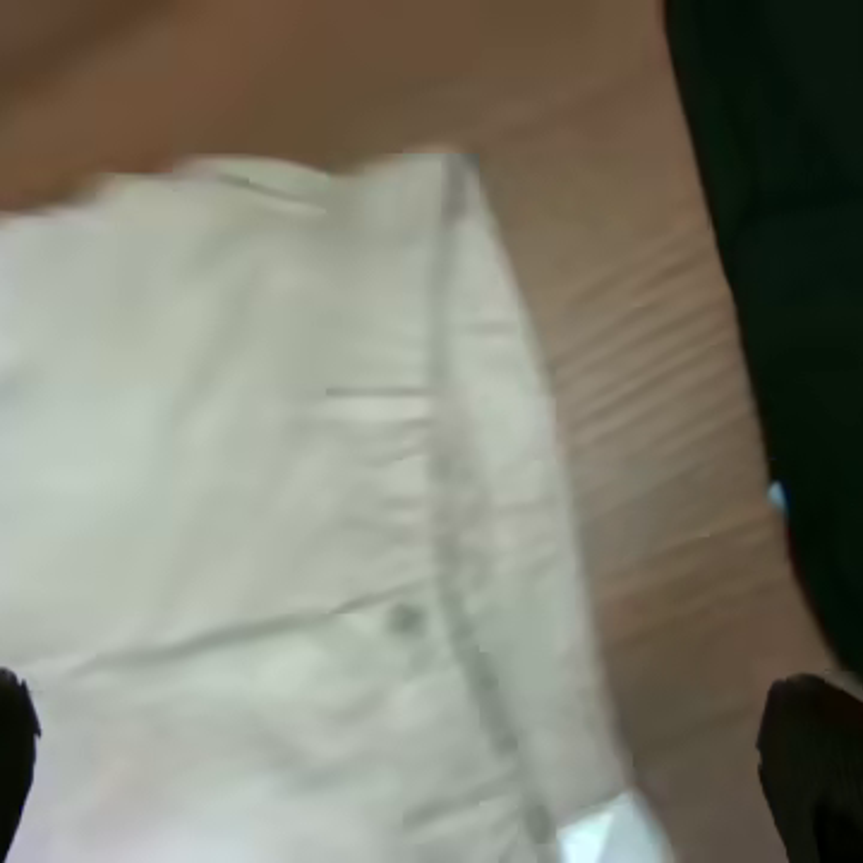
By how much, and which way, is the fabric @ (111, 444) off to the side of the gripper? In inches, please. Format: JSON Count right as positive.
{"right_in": -5.8}
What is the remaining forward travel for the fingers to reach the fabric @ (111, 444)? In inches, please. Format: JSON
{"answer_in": 11.2}
